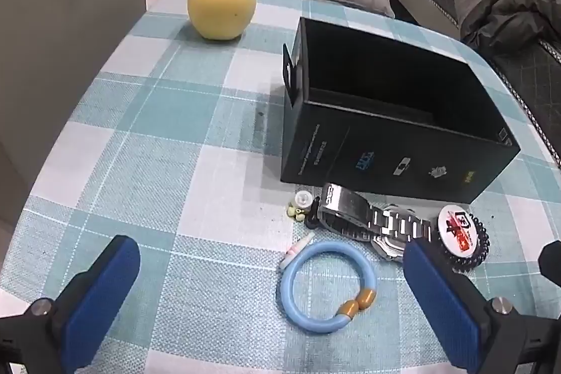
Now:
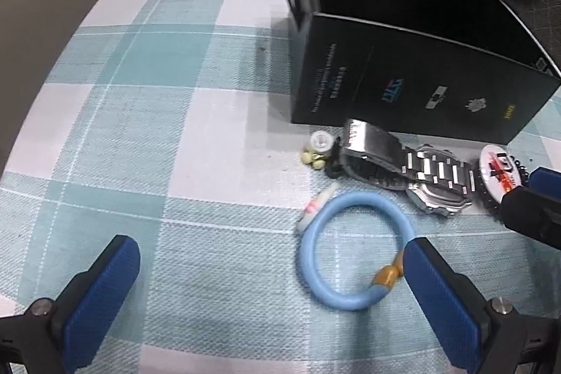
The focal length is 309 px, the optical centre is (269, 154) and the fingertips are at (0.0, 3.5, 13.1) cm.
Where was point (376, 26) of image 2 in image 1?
[353, 112]
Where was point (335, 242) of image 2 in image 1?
[309, 279]
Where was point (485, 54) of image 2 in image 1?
[446, 133]
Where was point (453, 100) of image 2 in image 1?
[419, 167]
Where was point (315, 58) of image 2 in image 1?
[302, 135]
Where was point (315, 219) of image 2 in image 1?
[294, 260]
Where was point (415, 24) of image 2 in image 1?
[394, 99]
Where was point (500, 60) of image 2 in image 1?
[460, 137]
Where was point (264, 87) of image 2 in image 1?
[261, 149]
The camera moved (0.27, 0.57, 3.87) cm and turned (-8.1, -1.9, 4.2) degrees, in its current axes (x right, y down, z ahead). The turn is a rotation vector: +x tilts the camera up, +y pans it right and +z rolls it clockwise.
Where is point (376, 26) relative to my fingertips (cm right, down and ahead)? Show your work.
In image 1: (353, 112)
Lens distortion: too large to triangulate
Depth ≈ 11.8 cm
Right of the camera ≈ 4.5 cm
Down from the camera ≈ -5.5 cm
From the fingertips = (right, down, depth) − fingertips = (4.5, -5.5, 11.8) − (0.0, 3.5, 13.1) = (4.5, -9.0, -1.3) cm
Between the fingers? no
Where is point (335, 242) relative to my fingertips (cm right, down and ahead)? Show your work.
In image 1: (309, 279)
Lens distortion: too large to triangulate
Depth ≈ 13.8 cm
Right of the camera ≈ 3.1 cm
Down from the camera ≈ 4.1 cm
From the fingertips = (right, down, depth) − fingertips = (3.1, 4.1, 13.8) − (0.0, 3.5, 13.1) = (3.1, 0.6, 0.7) cm
Between the fingers? maybe
